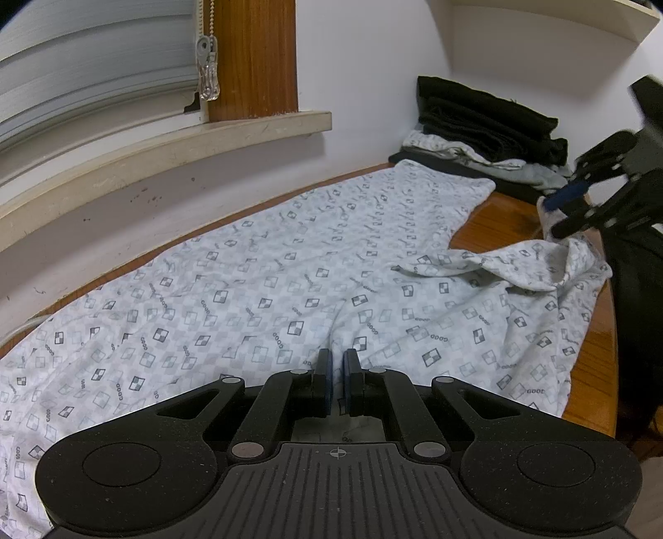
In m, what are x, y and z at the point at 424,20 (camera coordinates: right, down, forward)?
(0.193, -0.597, 0.508)

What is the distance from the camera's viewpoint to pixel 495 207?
1.309 feet

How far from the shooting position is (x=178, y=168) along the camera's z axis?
29.0cm

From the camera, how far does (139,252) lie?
0.938ft

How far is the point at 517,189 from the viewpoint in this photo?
1.481ft

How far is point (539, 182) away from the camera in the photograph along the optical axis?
0.432 m

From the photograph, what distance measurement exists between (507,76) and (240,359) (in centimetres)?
88.0

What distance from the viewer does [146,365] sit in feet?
0.526

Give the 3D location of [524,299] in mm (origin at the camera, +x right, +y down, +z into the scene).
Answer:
(130, 16, 190)

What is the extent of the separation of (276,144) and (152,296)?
0.263 m

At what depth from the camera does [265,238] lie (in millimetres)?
293

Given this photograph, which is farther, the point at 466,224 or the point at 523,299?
the point at 466,224

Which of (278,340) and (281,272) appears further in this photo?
(281,272)

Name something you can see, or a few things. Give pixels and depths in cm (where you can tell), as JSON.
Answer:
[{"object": "hanging blind cord", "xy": [206, 78]}, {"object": "white shelf", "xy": [580, 11]}, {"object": "window sill", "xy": [165, 145]}, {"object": "wooden table", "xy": [497, 219], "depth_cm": 36.1}]

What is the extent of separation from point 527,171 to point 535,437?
1.823ft

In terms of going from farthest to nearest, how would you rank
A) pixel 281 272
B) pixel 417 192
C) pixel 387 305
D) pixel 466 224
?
pixel 417 192
pixel 466 224
pixel 281 272
pixel 387 305

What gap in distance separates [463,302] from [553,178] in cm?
43.2

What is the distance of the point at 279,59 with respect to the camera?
1.018 feet
